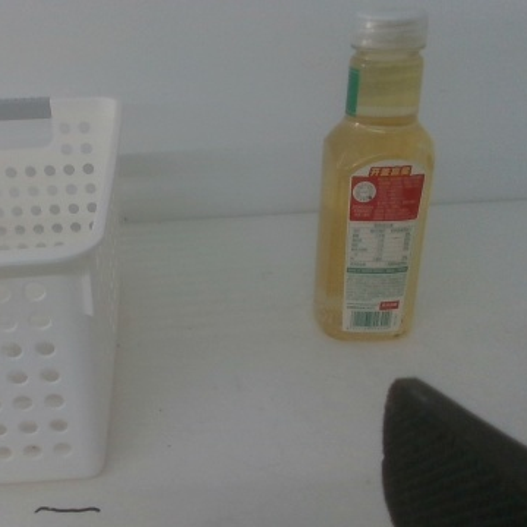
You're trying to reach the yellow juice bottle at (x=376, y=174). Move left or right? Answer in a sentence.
Pretty sure it's right.
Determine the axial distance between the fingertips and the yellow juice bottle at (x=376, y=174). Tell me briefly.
Approx. 26.9 centimeters.
